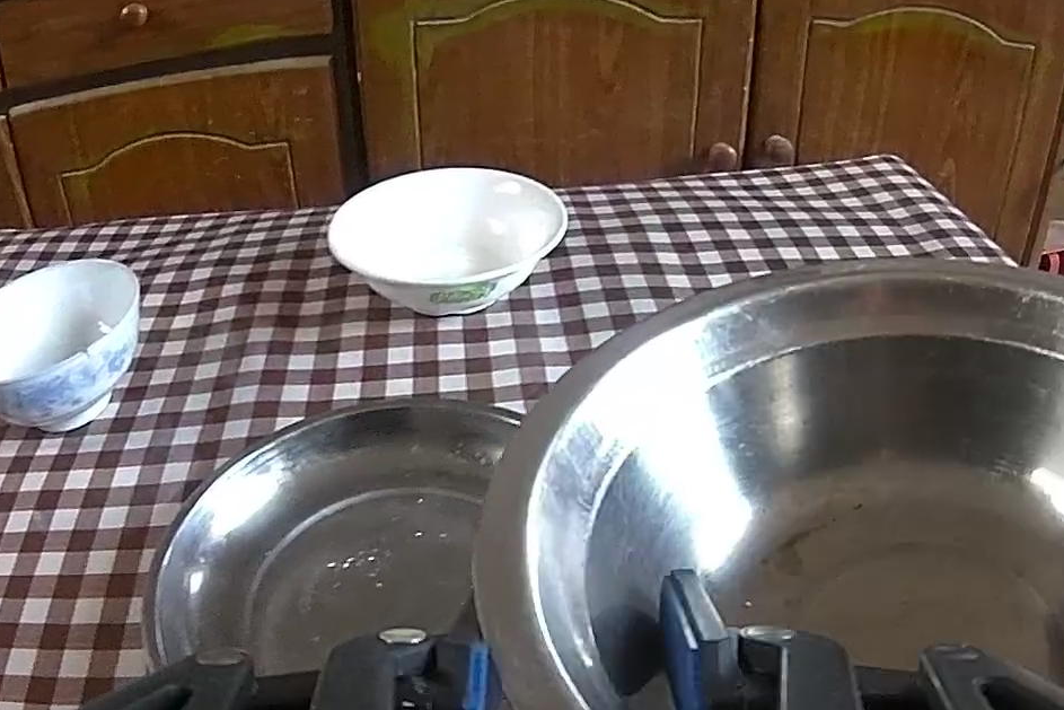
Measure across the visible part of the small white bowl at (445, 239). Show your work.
Real size ~ 14.5 cm
Edges: (327, 240), (560, 240)
Size in pixels = 560 - 327 = 233 px
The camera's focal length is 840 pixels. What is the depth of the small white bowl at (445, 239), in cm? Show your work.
Distance from the camera = focal length * real size / size in pixels = 840 * 14.5 / 233 = 52.3 cm
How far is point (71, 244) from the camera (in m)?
0.618
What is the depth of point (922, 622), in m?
0.169
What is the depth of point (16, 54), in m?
0.650
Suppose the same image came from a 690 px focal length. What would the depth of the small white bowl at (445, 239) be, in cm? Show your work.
Distance from the camera = focal length * real size / size in pixels = 690 * 14.5 / 233 = 42.9 cm
